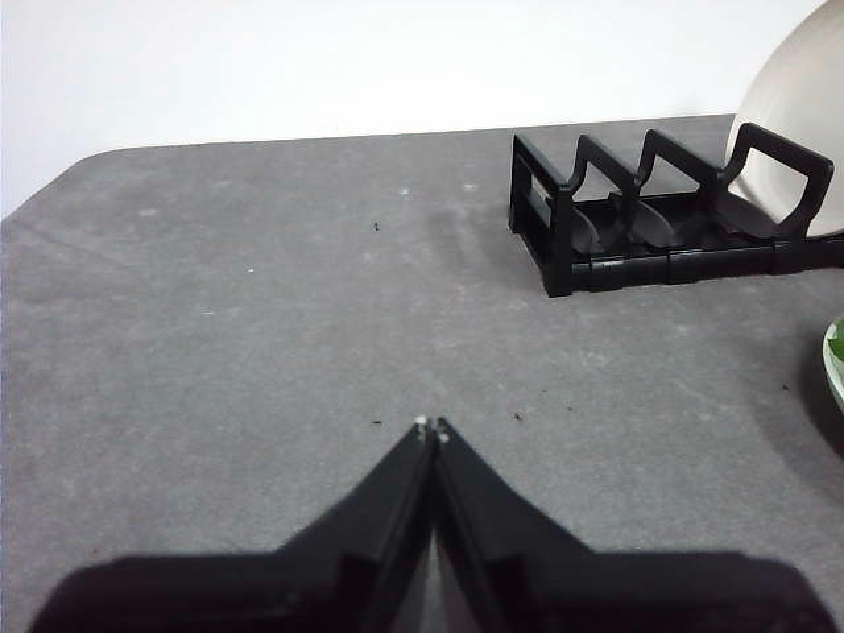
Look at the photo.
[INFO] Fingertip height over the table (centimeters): 11.8
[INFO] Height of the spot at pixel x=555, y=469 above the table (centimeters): 0.0
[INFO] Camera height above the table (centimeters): 21.3
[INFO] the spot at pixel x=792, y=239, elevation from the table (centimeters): 2.4
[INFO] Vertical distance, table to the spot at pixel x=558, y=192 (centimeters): 7.2
